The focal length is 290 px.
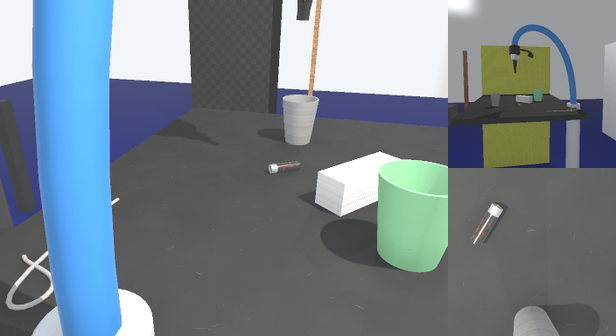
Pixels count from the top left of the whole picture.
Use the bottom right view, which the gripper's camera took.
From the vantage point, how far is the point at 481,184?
0.317 meters

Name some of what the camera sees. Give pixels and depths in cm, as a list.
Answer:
- battery (486, 224): 32.0 cm

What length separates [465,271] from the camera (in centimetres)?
35.3

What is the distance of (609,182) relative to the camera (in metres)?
0.339

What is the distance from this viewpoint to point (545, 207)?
0.338 m

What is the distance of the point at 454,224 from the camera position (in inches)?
12.96

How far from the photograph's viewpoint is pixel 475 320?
0.381 m
